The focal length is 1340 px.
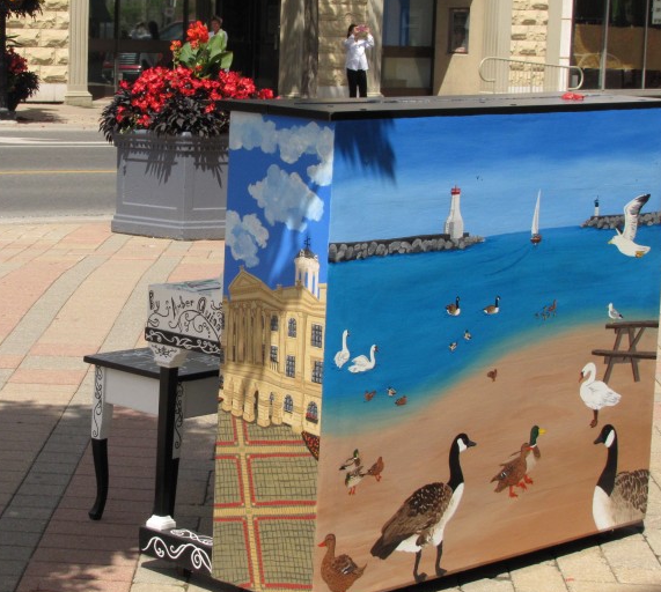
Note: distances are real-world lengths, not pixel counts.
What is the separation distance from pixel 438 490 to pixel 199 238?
789 centimetres

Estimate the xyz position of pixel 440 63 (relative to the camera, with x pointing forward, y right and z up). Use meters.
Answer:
(32.36, 2.66, 5.65)

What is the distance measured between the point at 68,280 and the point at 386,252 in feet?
20.3

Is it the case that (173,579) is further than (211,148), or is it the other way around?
(211,148)

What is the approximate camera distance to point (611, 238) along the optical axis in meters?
5.35

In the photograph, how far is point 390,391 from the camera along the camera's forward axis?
15.2 feet

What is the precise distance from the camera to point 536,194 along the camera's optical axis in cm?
502

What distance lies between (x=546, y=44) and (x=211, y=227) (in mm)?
21449

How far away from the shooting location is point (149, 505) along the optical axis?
586 centimetres

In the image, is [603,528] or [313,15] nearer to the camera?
[603,528]

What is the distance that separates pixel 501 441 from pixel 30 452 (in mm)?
2581

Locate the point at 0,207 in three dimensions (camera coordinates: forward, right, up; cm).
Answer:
(1482, -366, 98)

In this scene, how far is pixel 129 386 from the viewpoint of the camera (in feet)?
17.9

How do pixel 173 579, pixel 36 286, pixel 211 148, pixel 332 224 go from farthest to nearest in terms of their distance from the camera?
1. pixel 211 148
2. pixel 36 286
3. pixel 173 579
4. pixel 332 224

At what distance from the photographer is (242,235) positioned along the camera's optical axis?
4.69m

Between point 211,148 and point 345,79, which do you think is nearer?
point 211,148

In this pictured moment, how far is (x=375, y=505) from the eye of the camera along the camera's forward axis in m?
4.65

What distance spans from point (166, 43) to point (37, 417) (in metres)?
23.9

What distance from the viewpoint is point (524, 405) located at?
16.8 ft

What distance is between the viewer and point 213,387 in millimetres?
5431

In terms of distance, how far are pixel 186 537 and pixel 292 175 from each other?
1510mm

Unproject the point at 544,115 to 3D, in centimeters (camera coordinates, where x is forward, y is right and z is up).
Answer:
(498, 80, 67)

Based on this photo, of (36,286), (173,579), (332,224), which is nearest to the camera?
(332,224)
